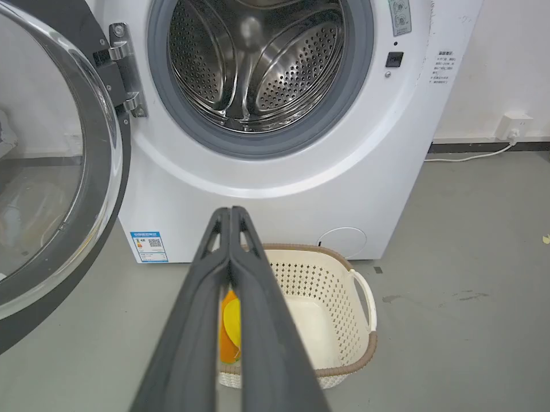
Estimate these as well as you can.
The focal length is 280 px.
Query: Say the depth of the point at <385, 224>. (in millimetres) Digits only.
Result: 640
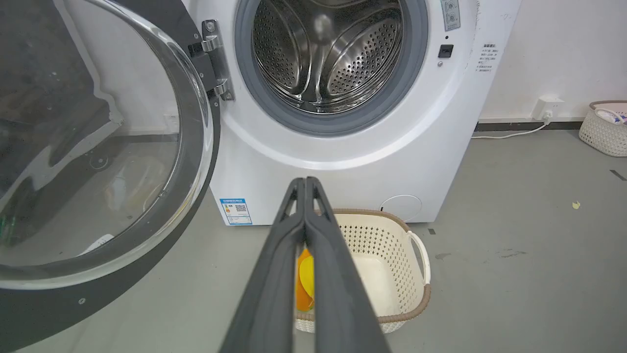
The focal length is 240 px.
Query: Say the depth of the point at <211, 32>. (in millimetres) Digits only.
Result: 402
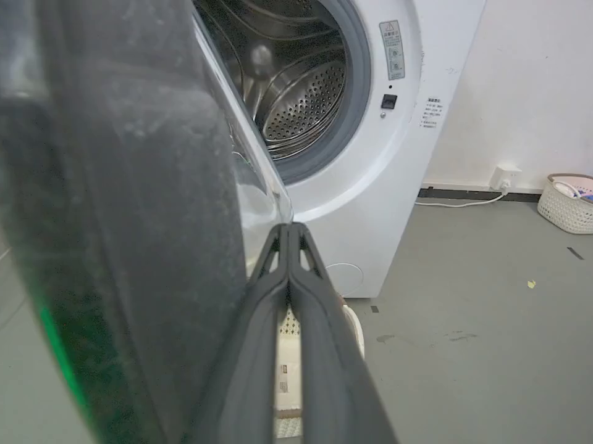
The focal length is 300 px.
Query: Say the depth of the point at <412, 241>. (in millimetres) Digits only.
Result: 980
